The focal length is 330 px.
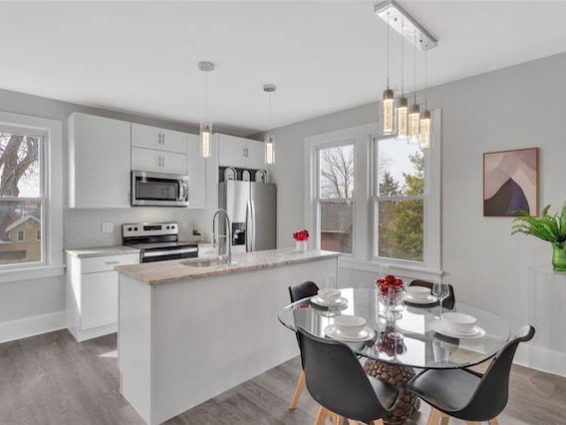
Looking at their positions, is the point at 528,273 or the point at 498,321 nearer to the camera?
the point at 498,321

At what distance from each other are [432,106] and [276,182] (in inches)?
94.7

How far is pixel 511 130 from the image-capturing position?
2909 mm

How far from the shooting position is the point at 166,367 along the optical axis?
2097 millimetres

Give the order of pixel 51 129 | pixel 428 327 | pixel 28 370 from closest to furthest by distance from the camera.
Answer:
1. pixel 428 327
2. pixel 28 370
3. pixel 51 129

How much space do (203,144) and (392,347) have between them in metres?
1.91

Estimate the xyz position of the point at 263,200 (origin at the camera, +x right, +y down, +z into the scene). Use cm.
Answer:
(-29, -18, 480)

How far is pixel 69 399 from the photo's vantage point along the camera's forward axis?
7.59ft

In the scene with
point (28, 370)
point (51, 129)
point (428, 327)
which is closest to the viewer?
point (428, 327)

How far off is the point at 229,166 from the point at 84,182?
1.87 meters

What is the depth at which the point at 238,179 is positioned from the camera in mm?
4892

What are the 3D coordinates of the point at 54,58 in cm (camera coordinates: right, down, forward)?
(-188, -126, 263)

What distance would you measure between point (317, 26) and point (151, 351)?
2.40 m

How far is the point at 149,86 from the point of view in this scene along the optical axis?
3.28m

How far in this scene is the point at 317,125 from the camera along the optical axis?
176 inches

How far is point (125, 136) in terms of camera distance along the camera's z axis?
392 centimetres

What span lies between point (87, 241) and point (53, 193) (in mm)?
691

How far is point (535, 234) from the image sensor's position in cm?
258

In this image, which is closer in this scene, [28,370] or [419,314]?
[419,314]

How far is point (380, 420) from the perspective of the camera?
168 cm

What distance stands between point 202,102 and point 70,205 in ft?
6.32

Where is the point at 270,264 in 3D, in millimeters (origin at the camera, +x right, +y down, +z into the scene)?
(-105, 433, 2692)

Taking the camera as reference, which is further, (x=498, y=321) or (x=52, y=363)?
(x=52, y=363)
